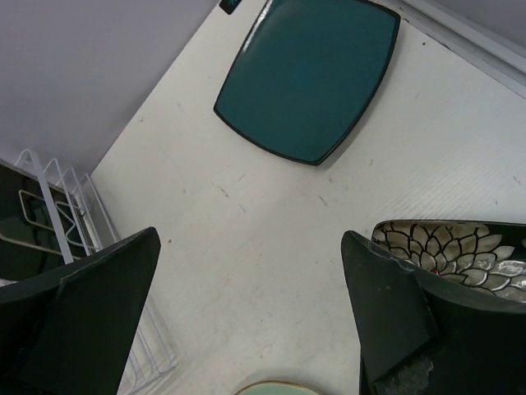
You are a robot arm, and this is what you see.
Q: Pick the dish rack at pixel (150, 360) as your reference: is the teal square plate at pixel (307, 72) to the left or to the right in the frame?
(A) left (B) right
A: B
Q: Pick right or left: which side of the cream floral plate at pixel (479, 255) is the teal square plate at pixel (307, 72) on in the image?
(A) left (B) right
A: A
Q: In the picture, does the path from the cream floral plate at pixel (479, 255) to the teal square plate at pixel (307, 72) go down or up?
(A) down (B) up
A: B
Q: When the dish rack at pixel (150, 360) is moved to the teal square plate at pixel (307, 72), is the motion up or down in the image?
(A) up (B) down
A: A
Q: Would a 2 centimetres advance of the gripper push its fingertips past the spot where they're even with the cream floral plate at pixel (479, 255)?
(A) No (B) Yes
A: A
